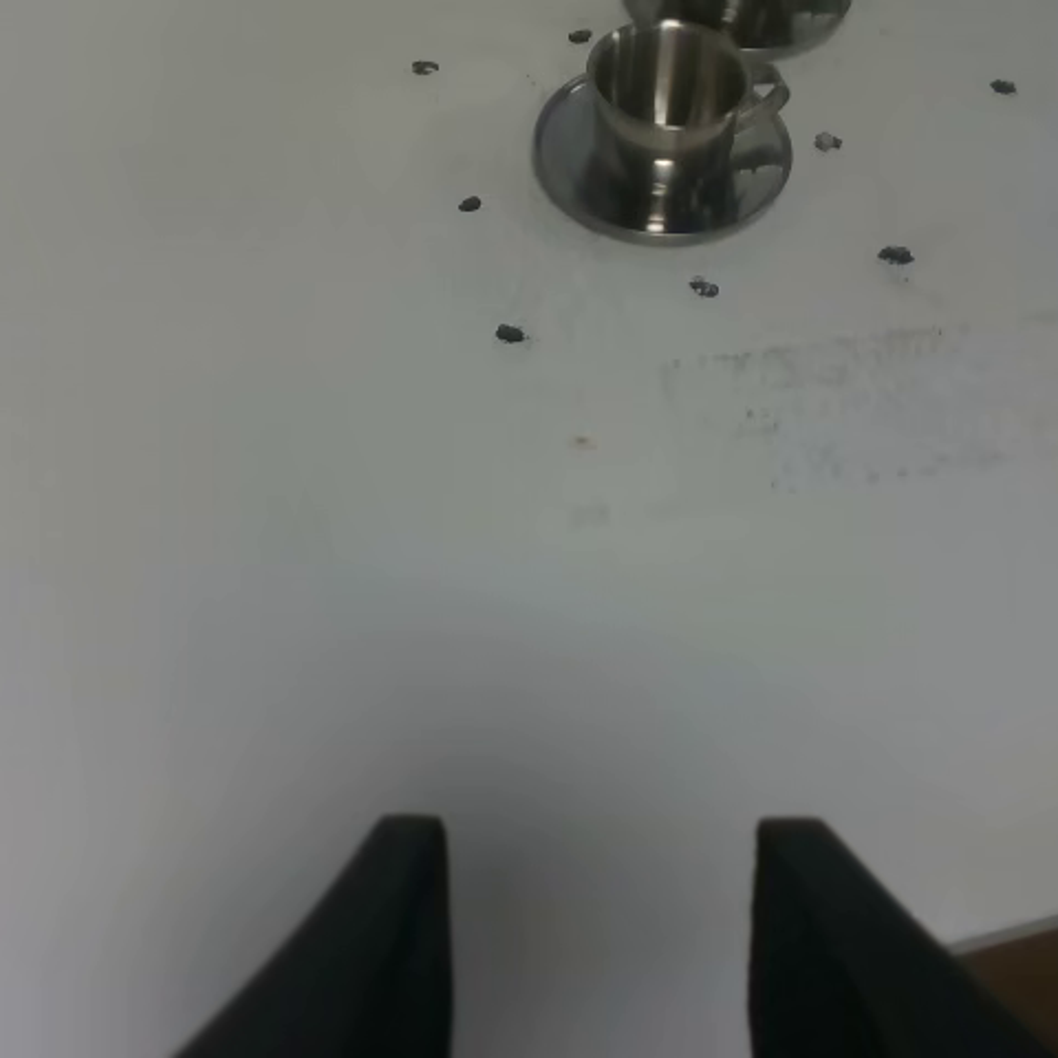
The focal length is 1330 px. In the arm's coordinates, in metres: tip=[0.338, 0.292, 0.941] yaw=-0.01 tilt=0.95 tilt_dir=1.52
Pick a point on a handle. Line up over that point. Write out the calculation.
Handle: pixel (761, 109)
Going straight down, the gripper lands: below the image
Gap right in the image ≈ 0.078 m
Gap up in the image ≈ 0.340 m
Image right, in the arm's axes = (cos(yaw), sin(yaw)) = (cos(-0.01), sin(-0.01)) = (1.000, -0.010)
Image up, in the arm's axes = (-sin(yaw), cos(yaw)) = (0.010, 1.000)
Move = gap right * image right + gap up * image up = 0.078 * (1.000, -0.010) + 0.340 * (0.010, 1.000) = (0.081, 0.339) m
Target = tip + move = (0.338, 0.292) + (0.081, 0.339) = (0.419, 0.631) m
Length of the move = sqrt(0.081^2 + 0.339^2) = 0.349 m
Lined up before the move (within 0.02 m)? 0.349 >= 0.02, so no
